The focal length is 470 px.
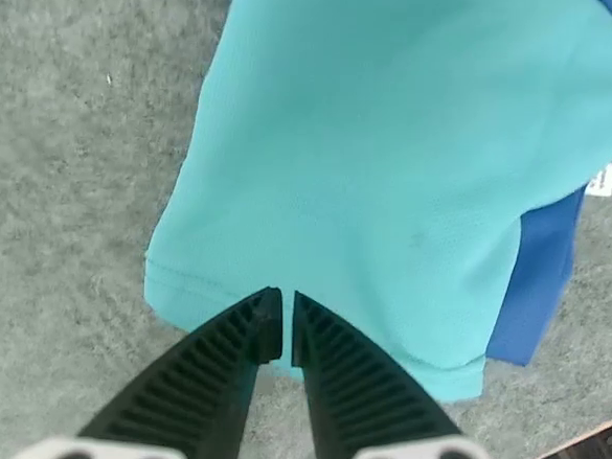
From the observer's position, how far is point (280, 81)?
0.18 m

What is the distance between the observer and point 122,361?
24.3 cm

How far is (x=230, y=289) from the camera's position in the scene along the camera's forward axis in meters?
0.20

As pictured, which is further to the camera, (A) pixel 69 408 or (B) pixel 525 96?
(A) pixel 69 408

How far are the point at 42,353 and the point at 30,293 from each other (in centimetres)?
3.3

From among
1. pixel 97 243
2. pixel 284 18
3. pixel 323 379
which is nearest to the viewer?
pixel 323 379

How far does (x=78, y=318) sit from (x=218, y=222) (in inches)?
3.96

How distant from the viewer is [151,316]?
236 millimetres

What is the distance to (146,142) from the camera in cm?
21.4

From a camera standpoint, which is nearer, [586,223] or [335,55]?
[335,55]

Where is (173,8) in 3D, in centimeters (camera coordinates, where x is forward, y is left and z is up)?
(19.8, 5.5, 9.2)

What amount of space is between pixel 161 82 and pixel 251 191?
2.58 inches

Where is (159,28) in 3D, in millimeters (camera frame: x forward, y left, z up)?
(200, 62, 85)

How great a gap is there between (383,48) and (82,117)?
0.13 metres

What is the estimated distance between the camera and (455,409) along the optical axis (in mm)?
254

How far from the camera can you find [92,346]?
0.24 meters

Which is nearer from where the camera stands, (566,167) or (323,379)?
(323,379)

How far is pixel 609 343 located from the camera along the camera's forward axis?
24.7cm

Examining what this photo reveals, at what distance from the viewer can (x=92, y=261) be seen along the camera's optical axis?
229 millimetres

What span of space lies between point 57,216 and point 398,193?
0.513 feet

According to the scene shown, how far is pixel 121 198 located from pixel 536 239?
0.18m

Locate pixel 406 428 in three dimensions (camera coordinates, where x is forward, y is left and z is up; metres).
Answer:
(0.084, -0.018, -0.035)

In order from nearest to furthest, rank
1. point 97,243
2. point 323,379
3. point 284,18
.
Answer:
1. point 323,379
2. point 284,18
3. point 97,243
